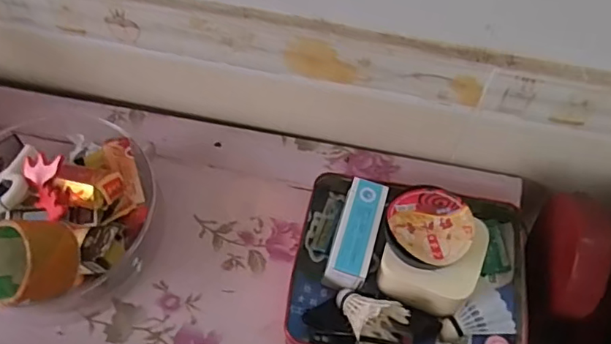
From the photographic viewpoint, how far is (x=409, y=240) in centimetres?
57.1

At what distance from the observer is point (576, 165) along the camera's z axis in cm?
70.4

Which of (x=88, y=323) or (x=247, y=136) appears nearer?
(x=88, y=323)

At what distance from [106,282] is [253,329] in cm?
18.8

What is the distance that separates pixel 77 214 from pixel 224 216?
6.96 inches

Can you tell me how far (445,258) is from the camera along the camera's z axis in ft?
1.857

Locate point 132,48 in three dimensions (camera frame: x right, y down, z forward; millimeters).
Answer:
(-222, -158, 692)

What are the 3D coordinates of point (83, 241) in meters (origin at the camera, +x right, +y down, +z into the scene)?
(-0.249, 0.078, 0.606)

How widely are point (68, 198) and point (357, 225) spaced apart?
33.6 centimetres

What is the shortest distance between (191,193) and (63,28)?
256 mm

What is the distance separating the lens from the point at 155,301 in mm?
647

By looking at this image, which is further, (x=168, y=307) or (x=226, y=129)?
(x=226, y=129)

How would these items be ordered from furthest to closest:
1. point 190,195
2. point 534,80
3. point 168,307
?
point 190,195 → point 168,307 → point 534,80

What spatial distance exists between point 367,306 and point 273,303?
0.408 ft

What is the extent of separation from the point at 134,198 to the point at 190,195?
85 millimetres

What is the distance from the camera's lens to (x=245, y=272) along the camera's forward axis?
0.666m

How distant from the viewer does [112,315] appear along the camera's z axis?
2.094 ft

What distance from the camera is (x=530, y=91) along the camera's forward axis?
58.8cm

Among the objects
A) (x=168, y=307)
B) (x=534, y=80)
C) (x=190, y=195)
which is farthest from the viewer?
(x=190, y=195)

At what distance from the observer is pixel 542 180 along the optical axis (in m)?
0.721

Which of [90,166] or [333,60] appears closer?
[333,60]

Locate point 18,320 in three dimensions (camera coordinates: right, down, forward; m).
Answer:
(-0.331, 0.172, 0.623)

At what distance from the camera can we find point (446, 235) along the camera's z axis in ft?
1.911
